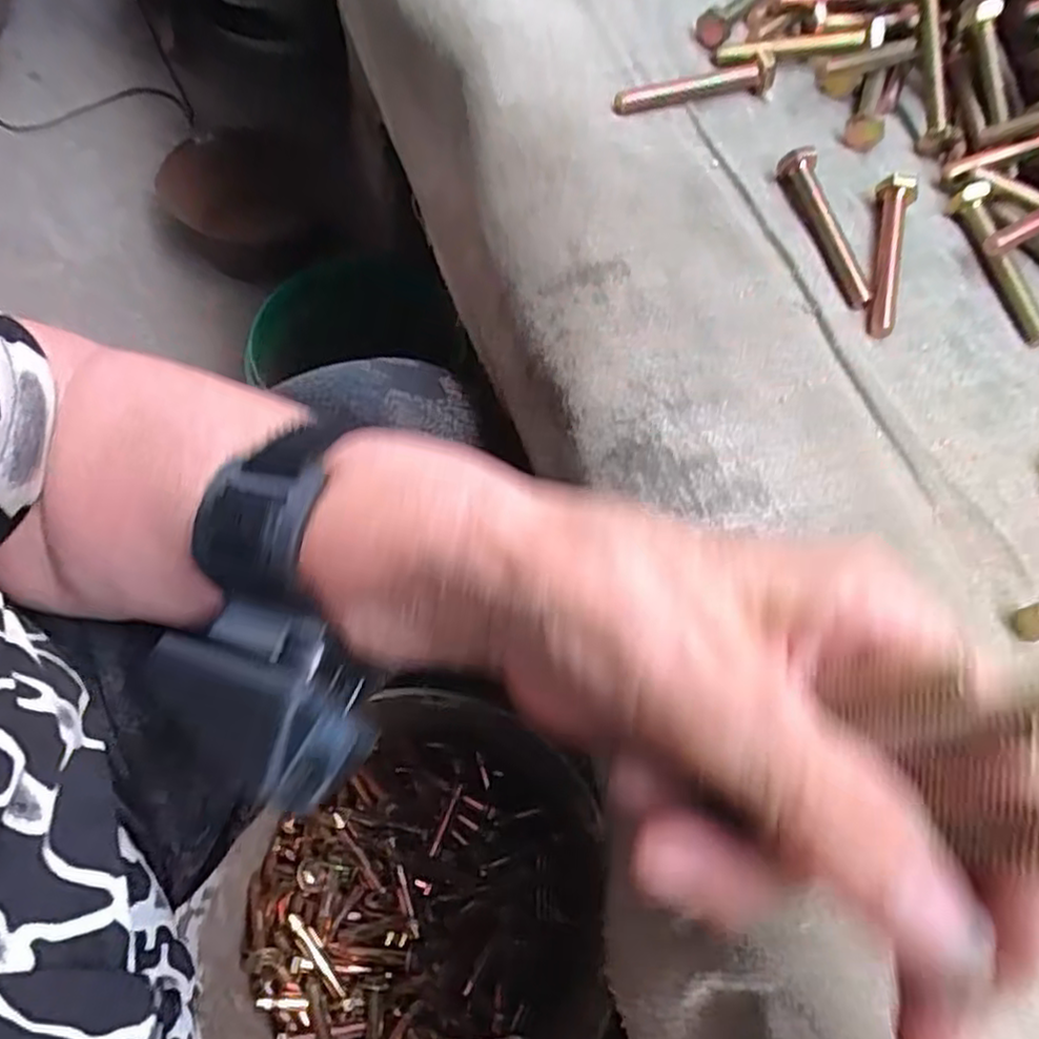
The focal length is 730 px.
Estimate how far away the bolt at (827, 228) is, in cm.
26.3
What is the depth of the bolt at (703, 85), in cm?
28.6
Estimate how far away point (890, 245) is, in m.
0.26
